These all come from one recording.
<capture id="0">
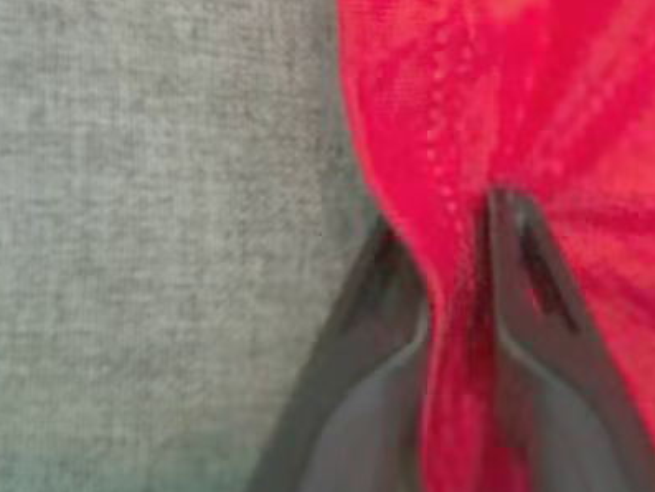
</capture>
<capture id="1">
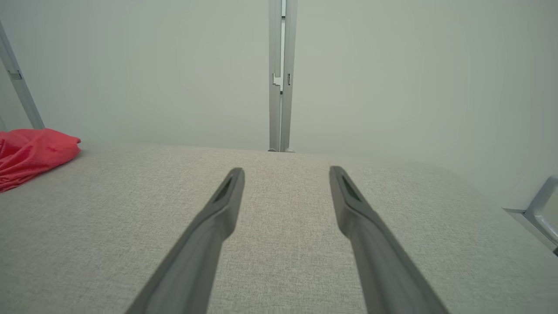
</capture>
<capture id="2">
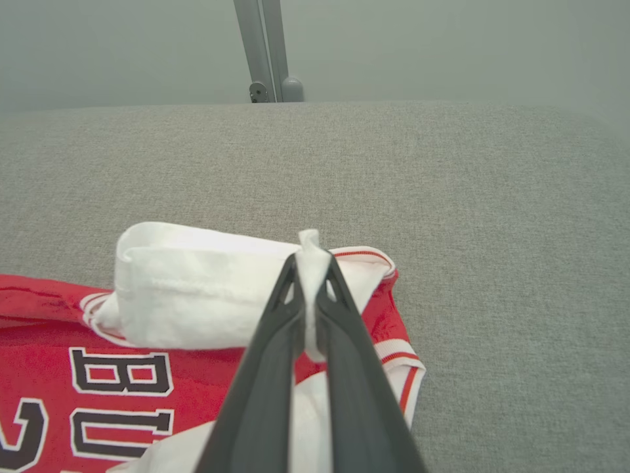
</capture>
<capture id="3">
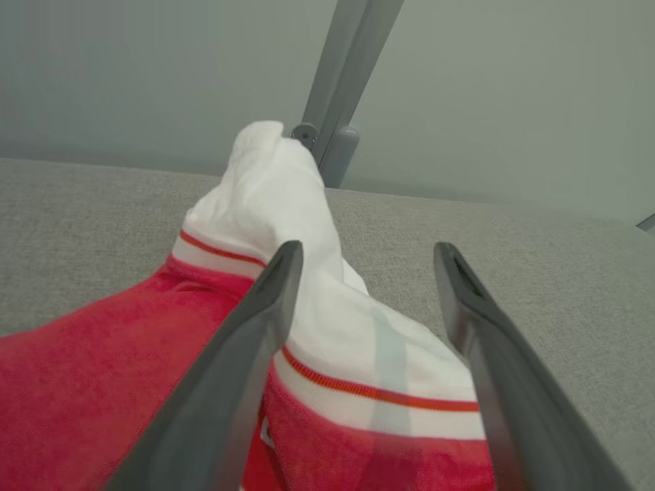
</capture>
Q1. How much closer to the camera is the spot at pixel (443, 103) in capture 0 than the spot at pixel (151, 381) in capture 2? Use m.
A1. 0.093 metres

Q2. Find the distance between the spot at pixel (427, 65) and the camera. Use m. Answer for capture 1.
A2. Approximately 0.629 metres

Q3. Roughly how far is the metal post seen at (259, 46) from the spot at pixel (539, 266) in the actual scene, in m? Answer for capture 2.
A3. Approximately 0.560 metres

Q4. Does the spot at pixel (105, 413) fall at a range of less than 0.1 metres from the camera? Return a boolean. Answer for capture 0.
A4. True

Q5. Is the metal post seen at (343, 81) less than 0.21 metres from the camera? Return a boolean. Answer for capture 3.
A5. False

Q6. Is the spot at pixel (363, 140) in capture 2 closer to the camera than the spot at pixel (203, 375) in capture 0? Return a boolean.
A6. False

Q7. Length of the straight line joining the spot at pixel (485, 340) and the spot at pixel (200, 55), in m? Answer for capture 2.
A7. Approximately 0.642 metres

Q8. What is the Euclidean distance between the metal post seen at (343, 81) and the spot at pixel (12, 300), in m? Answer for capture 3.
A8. Approximately 0.413 metres

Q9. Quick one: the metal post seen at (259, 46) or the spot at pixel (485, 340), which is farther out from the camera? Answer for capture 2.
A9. The metal post seen at (259, 46)

